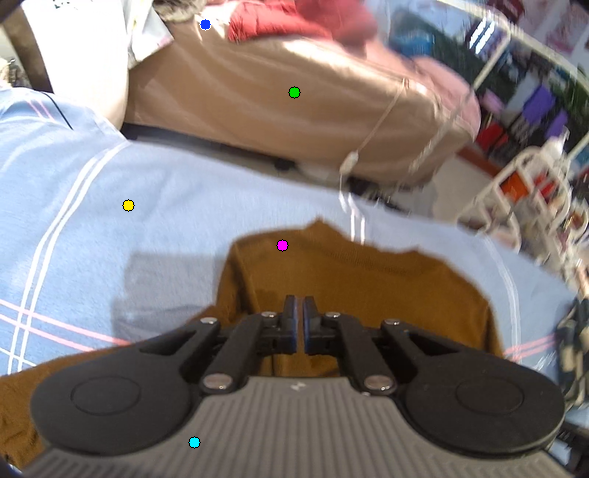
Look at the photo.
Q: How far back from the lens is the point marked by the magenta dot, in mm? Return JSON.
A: {"estimate_mm": 257}
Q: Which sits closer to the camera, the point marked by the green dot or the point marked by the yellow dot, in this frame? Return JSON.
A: {"estimate": "point marked by the yellow dot"}
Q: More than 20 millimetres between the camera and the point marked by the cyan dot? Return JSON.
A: {"estimate": true}
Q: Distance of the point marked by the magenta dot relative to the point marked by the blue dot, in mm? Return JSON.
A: {"estimate_mm": 754}
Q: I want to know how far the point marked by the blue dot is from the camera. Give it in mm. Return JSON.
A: {"estimate_mm": 592}
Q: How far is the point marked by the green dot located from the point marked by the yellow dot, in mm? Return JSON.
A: {"estimate_mm": 717}
